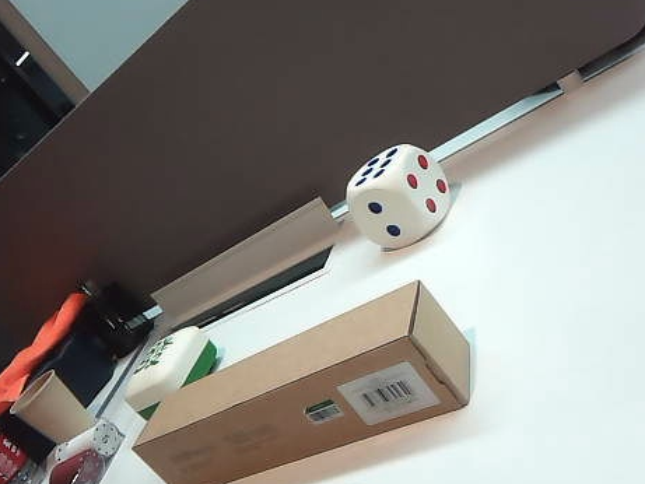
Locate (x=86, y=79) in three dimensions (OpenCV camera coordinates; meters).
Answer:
(-0.936, -0.646, 2.490)

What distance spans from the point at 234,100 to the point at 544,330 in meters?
0.53

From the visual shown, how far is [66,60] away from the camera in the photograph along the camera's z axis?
2.46 metres

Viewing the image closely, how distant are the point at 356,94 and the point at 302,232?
0.20 meters

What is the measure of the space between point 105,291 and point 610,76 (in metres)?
0.82

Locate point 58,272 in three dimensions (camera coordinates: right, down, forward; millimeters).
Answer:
(-467, 53, 1100)

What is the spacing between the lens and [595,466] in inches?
12.96

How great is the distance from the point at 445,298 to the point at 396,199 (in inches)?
5.46

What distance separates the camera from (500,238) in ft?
1.87

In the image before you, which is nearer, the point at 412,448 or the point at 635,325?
the point at 635,325

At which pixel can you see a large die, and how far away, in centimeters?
[400,195], 64.3 centimeters

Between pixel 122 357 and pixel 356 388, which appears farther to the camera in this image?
pixel 122 357

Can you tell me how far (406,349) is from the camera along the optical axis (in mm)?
411

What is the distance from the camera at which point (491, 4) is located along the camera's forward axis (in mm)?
688

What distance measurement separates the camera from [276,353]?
508 mm

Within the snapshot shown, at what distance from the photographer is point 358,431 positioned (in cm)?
46.1

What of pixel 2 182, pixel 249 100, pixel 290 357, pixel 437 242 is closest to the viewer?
pixel 290 357

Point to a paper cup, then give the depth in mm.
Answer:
[53, 406], 831 mm

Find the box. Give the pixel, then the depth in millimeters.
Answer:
(305, 388), 452 millimeters

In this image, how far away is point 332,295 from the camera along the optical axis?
2.303ft
